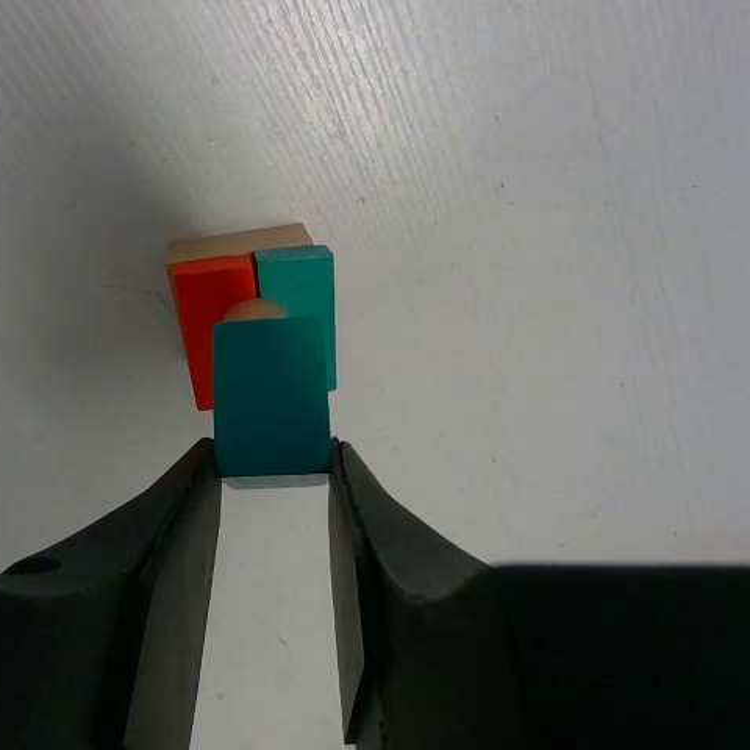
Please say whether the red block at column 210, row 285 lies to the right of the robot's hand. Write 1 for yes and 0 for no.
0
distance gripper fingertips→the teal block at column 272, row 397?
2.0 centimetres
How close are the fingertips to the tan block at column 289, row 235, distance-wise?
9.4 centimetres
